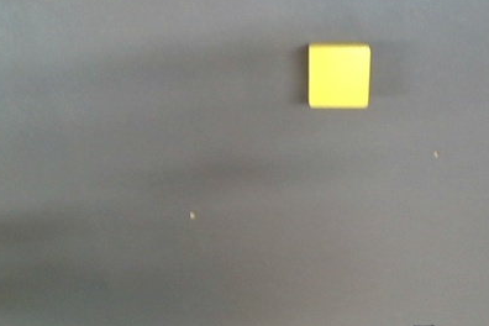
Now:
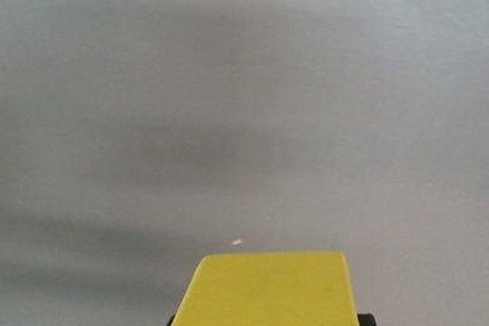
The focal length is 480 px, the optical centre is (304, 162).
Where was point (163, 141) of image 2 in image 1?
[109, 139]
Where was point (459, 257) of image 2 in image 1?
[396, 183]
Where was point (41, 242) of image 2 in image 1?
[31, 254]
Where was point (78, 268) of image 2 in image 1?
[68, 270]
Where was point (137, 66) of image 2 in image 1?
[69, 79]
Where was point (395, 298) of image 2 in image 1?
[350, 234]
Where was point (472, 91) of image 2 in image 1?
[360, 30]
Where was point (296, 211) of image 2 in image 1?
[239, 175]
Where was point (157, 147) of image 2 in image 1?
[105, 146]
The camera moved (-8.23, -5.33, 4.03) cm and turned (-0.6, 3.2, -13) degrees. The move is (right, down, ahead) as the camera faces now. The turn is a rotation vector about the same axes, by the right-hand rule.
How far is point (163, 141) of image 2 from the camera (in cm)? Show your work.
Match in image 1: (109, 139)
Lens distortion: small
With the camera's turn undone = (109, 139) rotated by (0.6, -3.2, 13) degrees = (88, 86)
Disparity in x = 88 - 163 = -75 px
Pixels from centre = 88 - 304 = -216 px
Depth = (focal length × move right - pixels from centre × move ahead) / disparity = (480 × (-8.23) - (-216) × 4.03) / (-75) = (-3950.4 - (-870.48)) / (-75) = -3079.92 / (-75) = 41.1 cm
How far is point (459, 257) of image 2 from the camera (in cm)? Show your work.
Match in image 1: (396, 183)
Lens distortion: small
With the camera's turn undone = (396, 183) rotated by (0.6, -3.2, 13) degrees = (362, 195)
Disparity in x = 362 - 459 = -97 px
Pixels from centre = 362 - 304 = 58 px
Depth = (focal length × move right - pixels from centre × move ahead) / disparity = (480 × (-8.23) - 58 × 4.03) / (-97) = (-3950.4 - 233.74) / (-97) = -4184.14 / (-97) = 43.1 cm
